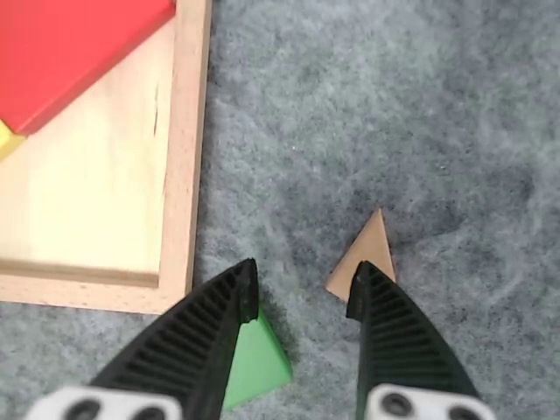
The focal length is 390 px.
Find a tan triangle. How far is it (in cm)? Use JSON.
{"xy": [370, 247], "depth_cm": 13.9}
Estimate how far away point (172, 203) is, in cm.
13.7
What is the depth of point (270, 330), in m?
0.145
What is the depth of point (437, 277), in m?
0.149
